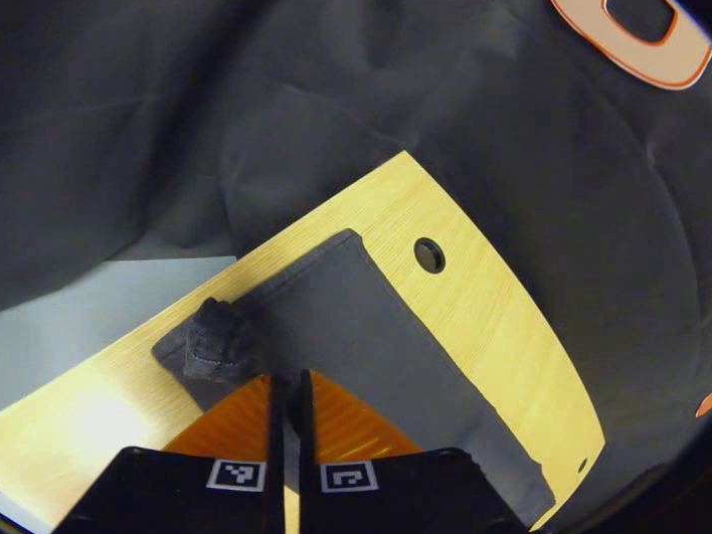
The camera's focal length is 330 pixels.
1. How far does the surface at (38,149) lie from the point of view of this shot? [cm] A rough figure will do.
The surface at (38,149) is at a depth of 29 cm.
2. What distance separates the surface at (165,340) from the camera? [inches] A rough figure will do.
The distance between the lens and the surface at (165,340) is 9 in.
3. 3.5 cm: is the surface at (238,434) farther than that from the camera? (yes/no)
yes
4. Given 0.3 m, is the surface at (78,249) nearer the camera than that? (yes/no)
no
